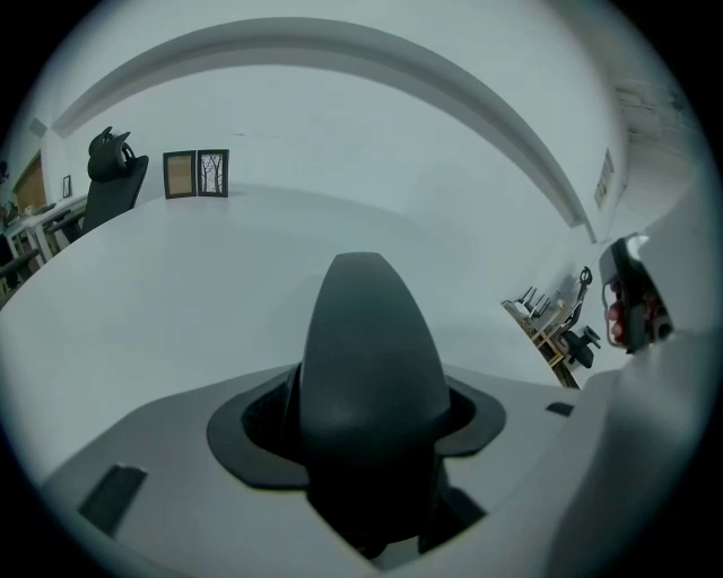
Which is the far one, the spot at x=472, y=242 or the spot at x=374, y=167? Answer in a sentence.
Of the pair the spot at x=472, y=242 and the spot at x=374, y=167, the one farther out is the spot at x=472, y=242.
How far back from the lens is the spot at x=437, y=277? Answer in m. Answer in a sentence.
From the viewpoint of this photo, the spot at x=437, y=277 is 0.305 m away.
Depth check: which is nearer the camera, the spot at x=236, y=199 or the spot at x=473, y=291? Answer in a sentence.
Weighing the spot at x=236, y=199 against the spot at x=473, y=291 for camera distance, the nearer is the spot at x=473, y=291.
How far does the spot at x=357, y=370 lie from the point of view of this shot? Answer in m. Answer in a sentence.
Along the camera's viewing axis, the spot at x=357, y=370 is 0.073 m out.
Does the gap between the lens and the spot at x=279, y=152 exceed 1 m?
no
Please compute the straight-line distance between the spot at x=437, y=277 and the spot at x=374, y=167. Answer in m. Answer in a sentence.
The distance from the spot at x=437, y=277 to the spot at x=374, y=167 is 0.597 m.
